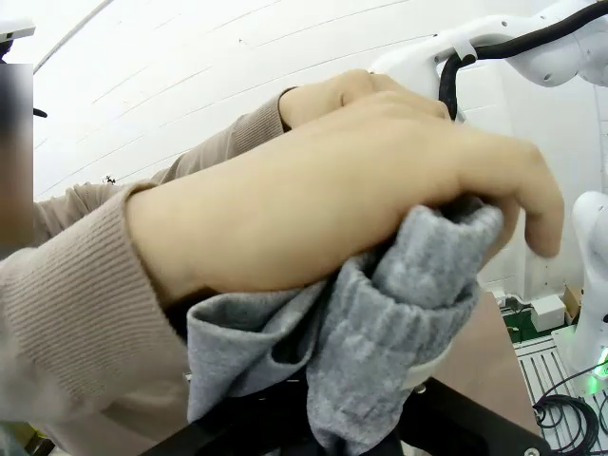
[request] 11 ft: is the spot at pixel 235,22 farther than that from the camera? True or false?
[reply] False.
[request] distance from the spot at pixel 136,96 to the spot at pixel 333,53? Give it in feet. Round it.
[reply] ~4 ft.
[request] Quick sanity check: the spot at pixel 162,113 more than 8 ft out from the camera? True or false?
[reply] False.
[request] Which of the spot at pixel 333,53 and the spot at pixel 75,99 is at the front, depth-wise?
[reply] The spot at pixel 333,53.
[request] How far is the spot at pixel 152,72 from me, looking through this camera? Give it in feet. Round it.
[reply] ~6 ft.
